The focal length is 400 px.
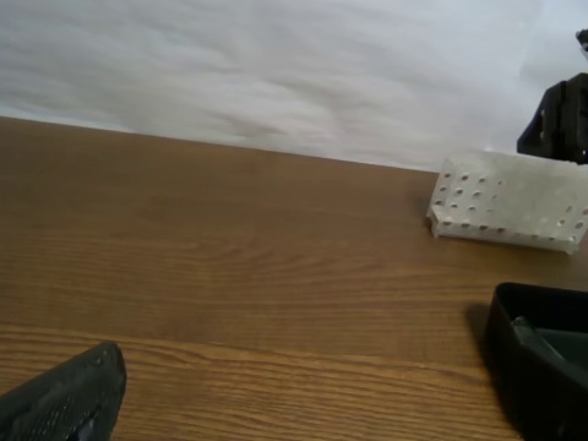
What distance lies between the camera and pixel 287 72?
0.57 metres

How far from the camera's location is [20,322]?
31.1 centimetres

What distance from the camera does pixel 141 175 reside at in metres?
0.52

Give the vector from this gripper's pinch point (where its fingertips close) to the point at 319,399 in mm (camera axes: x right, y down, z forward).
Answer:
(12, 90, 180)

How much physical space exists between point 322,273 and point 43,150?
43.2cm

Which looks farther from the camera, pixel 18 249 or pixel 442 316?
pixel 18 249

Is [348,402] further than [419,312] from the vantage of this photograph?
No

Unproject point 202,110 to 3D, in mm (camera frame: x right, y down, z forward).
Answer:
(-137, -166, 611)

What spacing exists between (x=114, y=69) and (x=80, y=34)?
0.06 meters

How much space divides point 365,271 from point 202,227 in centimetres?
18.3

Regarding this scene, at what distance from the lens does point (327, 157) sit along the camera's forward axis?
635mm

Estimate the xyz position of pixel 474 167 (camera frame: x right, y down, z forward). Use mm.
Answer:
(205, -60, 439)

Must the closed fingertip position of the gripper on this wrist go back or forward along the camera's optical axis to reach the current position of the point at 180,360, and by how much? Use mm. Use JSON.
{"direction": "forward", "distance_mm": 198}

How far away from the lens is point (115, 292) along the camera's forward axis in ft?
1.14

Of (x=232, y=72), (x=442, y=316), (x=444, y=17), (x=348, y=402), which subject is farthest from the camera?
(x=232, y=72)

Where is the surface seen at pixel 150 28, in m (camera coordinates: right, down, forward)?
(-0.198, -0.265, 0.557)

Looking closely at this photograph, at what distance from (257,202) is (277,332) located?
21.0 cm

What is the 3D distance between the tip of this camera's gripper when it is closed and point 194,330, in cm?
24.4

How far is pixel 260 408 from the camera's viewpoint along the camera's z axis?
0.878 ft

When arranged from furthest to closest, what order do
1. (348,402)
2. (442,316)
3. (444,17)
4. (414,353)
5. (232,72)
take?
(232,72)
(444,17)
(442,316)
(414,353)
(348,402)

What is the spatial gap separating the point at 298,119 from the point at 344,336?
377 millimetres

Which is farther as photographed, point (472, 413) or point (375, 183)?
point (375, 183)

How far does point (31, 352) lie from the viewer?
28.9cm

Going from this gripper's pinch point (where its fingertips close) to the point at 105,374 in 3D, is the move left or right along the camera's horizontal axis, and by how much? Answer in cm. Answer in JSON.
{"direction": "left", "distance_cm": 4.9}

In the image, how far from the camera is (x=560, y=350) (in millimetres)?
330

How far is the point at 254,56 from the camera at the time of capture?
1.855 ft

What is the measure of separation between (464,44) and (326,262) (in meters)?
0.37
